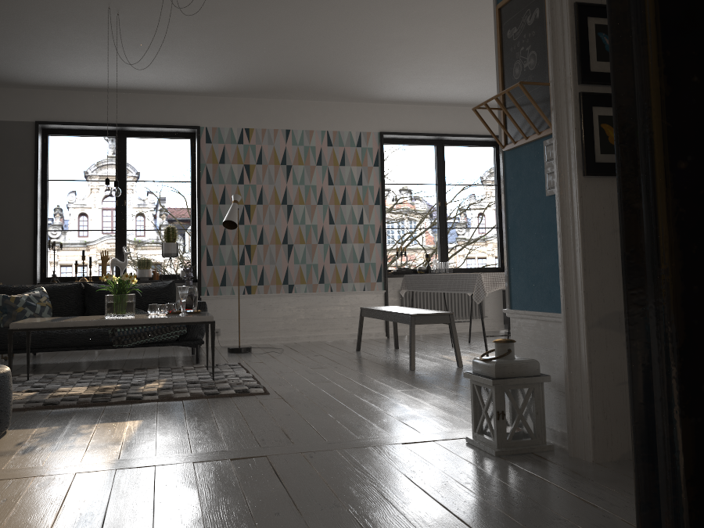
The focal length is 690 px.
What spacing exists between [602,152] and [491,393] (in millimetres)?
1141

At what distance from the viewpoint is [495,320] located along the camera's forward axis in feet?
31.2

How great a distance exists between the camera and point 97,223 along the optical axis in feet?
122

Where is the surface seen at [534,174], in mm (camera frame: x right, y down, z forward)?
(871, -430, 3290)

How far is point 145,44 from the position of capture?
6348mm

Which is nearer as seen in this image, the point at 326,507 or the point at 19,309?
the point at 326,507

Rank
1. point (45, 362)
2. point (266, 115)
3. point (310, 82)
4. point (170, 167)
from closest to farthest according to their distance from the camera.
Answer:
point (45, 362) < point (310, 82) < point (266, 115) < point (170, 167)

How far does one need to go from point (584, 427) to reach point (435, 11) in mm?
3981

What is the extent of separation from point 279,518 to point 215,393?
2.46m

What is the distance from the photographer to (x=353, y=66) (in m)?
7.23

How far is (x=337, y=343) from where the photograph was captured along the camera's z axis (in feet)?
26.8

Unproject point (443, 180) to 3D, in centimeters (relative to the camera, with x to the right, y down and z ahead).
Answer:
(123, -113, 926)

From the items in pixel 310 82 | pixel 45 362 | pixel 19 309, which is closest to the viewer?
pixel 19 309

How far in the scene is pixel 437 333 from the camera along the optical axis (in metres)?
9.25

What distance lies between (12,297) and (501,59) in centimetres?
498

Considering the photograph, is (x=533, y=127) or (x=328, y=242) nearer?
(x=533, y=127)

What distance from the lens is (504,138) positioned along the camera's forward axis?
3529mm

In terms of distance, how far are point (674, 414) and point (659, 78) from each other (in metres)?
0.24

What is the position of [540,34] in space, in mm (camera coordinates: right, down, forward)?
(878, -1073, 3178)

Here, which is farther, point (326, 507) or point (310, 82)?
point (310, 82)

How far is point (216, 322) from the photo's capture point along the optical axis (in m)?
8.22

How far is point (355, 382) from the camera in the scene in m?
5.22

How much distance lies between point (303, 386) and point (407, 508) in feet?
8.86
